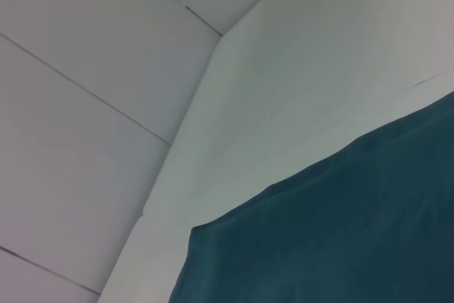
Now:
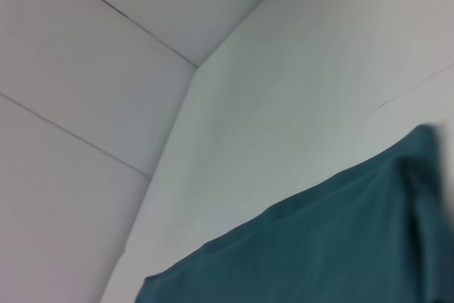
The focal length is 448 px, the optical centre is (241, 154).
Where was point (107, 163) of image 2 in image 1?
[128, 127]
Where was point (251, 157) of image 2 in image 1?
[275, 130]
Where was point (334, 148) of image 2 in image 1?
[365, 126]
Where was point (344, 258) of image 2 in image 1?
[370, 235]
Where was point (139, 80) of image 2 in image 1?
[162, 45]
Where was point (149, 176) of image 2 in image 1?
[169, 142]
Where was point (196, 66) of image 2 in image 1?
[220, 34]
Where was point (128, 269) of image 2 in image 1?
[145, 232]
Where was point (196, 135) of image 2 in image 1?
[218, 104]
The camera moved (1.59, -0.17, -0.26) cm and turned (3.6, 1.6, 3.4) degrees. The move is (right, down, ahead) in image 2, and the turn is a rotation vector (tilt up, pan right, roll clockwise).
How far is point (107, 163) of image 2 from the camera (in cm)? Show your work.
Same point in image 1: (128, 127)
Lens distortion: small
With the camera's turn undone = (128, 127) rotated by (-3.6, -1.6, -3.4) degrees = (114, 162)
Shift in x = 114 - 107 = 7 px, too small to triangulate
Depth ≈ 105.0 cm
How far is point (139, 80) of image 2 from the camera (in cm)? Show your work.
Same point in image 1: (162, 45)
Lens distortion: small
With the camera's turn undone = (162, 45) rotated by (-3.6, -1.6, -3.4) degrees = (145, 79)
Shift in x = 145 - 139 = 6 px, too small to triangulate
Depth ≈ 117.3 cm
